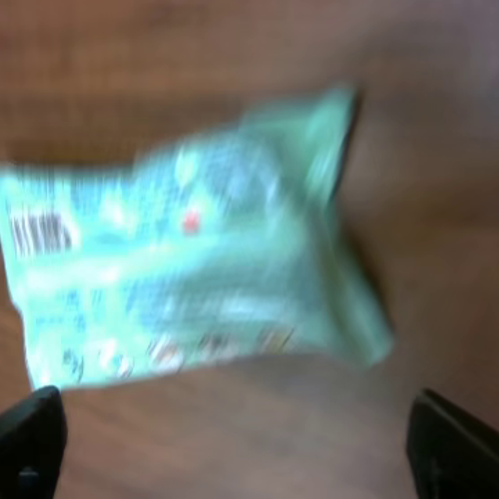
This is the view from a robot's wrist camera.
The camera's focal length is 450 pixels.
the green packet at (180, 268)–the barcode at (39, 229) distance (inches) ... 2
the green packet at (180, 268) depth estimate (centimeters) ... 14
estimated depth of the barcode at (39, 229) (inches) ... 6
